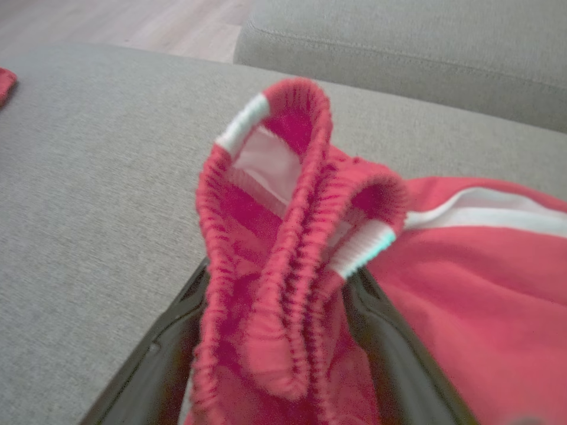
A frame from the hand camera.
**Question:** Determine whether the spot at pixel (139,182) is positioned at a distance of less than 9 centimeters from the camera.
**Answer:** No.

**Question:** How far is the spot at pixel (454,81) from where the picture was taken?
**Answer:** 35.0 centimeters.

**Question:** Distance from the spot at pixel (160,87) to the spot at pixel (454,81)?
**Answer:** 33.5 centimeters.

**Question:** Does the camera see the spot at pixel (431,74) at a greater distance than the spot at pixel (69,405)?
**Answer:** Yes.

